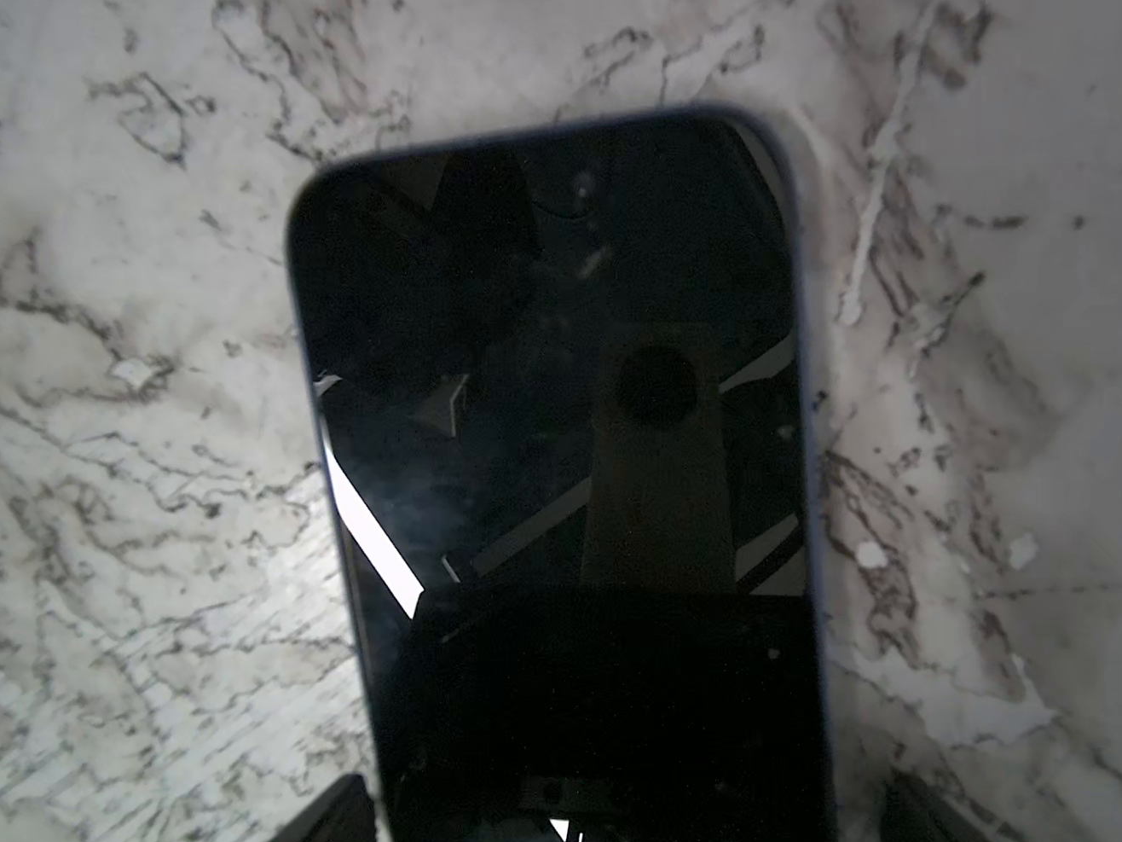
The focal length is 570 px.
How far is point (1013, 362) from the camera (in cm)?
8.8
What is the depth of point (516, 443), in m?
0.082
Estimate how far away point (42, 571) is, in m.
0.098
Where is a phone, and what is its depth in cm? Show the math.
Location: (548, 293)
Edge pixels: (351, 590), (809, 557)
Apparent span = √((809 - 351)² + (590 - 557)²) = 459 px
Real span ≈ 6.8 cm
Depth = focal length × real span / apparent span = 570 × 6.8 / 459 = 8.4 cm
